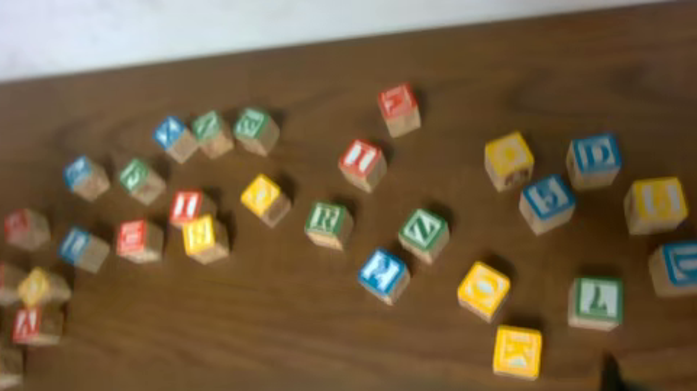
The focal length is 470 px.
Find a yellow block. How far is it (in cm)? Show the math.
Location: (518, 349)
Edge pixels: (514, 375), (521, 329)
Size in pixels = sqrt((521 - 514)^2 + (375 - 329)^2) = 47 px
Real size ≈ 3.3 cm
Distance from the camera = focal length * real size / size in pixels = 470 * 3.3 / 47 = 33.0 cm
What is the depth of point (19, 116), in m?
0.606
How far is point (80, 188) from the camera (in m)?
0.505
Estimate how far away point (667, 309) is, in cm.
34.2
